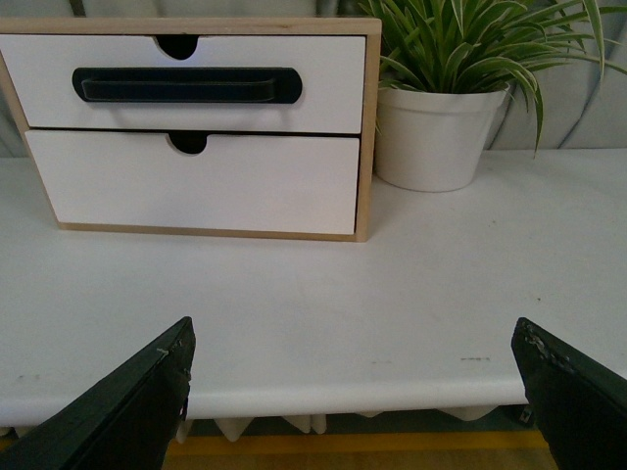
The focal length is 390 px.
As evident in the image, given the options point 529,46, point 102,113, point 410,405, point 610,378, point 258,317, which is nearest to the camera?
point 610,378

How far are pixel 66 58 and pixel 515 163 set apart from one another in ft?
2.00

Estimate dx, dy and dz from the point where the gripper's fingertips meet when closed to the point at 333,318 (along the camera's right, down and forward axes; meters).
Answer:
(0.008, 0.042, 0.218)

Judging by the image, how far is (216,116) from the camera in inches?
13.68

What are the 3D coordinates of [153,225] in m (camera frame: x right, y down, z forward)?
(-0.172, -0.015, 0.417)

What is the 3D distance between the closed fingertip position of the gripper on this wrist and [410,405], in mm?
192

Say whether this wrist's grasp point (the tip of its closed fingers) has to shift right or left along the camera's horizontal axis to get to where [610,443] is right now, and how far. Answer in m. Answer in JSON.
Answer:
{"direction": "right", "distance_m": 0.047}

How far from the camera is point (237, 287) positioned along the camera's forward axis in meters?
0.35

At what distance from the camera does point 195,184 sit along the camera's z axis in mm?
385

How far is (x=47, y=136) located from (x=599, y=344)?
0.51m

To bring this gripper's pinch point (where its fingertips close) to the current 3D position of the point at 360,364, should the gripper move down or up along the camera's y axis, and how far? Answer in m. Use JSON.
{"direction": "down", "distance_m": 0.066}

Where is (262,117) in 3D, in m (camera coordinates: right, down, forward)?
(-0.046, -0.108, 0.345)

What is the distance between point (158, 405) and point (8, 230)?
0.49m

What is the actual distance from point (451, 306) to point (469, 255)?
9.0cm

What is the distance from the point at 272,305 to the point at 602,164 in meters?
0.59

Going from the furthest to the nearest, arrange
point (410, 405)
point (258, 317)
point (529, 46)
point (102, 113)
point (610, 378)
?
point (529, 46)
point (102, 113)
point (258, 317)
point (410, 405)
point (610, 378)

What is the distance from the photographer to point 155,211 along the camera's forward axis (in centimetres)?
40.7

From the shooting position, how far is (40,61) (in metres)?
0.34

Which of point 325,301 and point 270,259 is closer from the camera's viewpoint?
point 325,301

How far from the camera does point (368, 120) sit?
34.3 cm

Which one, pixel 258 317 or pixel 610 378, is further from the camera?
pixel 258 317

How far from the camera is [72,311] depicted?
328 millimetres

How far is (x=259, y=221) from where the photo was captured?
40.4 centimetres

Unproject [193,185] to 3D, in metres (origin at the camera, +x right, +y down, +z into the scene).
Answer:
(-0.119, -0.054, 0.386)

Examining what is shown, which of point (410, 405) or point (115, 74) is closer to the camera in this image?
point (410, 405)

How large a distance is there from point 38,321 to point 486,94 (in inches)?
19.54

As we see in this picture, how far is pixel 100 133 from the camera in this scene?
365 millimetres
